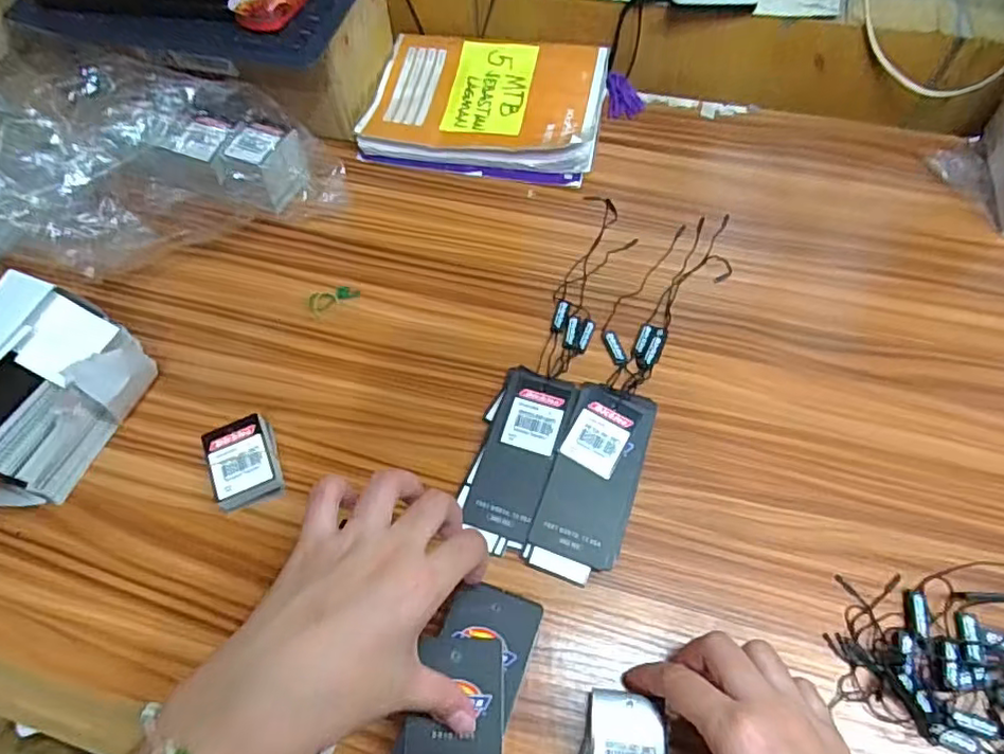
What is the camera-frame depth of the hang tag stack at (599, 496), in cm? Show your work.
Edge pixels: (619, 390), (564, 578)
True span across the view ≈ 12.3 cm
Span in pixels = sqrt((619 - 564)^2 + (578 - 390)^2) = 196 px
Focal length ≈ 630 px
Depth = focal length * true span / span in pixels = 630 * 12.3 / 196 = 39.5 cm
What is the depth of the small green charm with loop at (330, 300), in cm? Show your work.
Edge pixels: (309, 309), (359, 290)
True span across the view ≈ 4.1 cm
Span in pixels = sqrt((359 - 309)^2 + (309 - 290)^2) = 53 px
Depth = focal length * true span / span in pixels = 630 * 4.1 / 53 = 48.7 cm
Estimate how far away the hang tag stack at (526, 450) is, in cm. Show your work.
Edge pixels: (552, 378), (491, 552)
True span across the view ≈ 12.0 cm
Span in pixels = sqrt((552 - 491)^2 + (552 - 378)^2) = 184 px
Depth = focal length * true span / span in pixels = 630 * 12.0 / 184 = 41.1 cm
